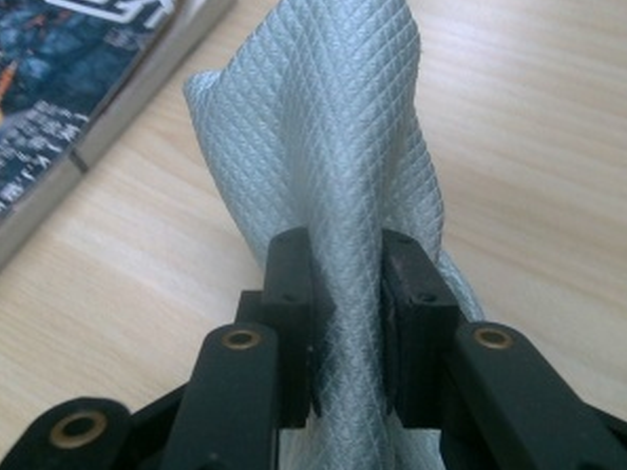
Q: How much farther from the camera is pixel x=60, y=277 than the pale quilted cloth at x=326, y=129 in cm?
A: 8.5
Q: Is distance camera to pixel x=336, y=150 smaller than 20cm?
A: Yep
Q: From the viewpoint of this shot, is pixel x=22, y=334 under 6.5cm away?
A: Nope
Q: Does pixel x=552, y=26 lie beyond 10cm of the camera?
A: Yep
